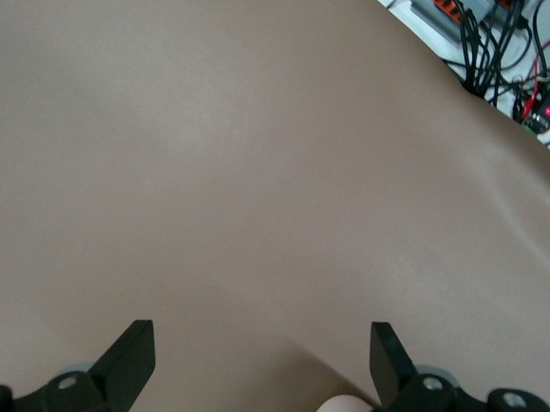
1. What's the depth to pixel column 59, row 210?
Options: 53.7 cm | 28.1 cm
53.7 cm
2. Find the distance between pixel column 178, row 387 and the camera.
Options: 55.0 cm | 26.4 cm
55.0 cm
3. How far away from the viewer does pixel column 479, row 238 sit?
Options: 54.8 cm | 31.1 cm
54.8 cm
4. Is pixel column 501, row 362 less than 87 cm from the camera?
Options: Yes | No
Yes
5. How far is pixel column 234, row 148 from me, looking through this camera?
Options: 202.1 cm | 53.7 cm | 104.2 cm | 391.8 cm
53.7 cm
